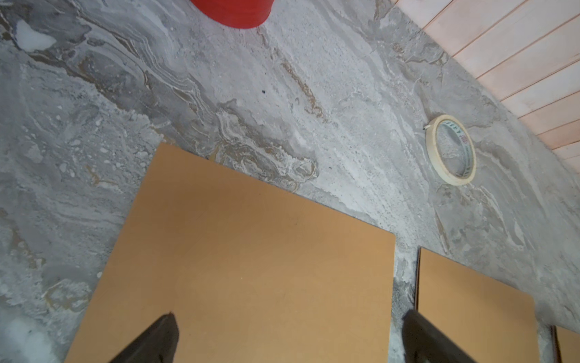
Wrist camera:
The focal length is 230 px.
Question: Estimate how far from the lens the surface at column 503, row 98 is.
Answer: roughly 454 millimetres

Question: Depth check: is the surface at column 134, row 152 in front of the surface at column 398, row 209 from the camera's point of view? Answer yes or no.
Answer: yes

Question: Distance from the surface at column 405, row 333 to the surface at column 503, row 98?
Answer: roughly 557 millimetres

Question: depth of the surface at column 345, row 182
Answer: roughly 236 millimetres

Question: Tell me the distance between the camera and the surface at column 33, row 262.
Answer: roughly 129 millimetres

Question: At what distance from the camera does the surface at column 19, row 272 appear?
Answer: roughly 126 millimetres

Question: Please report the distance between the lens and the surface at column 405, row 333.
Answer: roughly 90 millimetres

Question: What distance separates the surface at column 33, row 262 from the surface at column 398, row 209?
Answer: roughly 298 millimetres

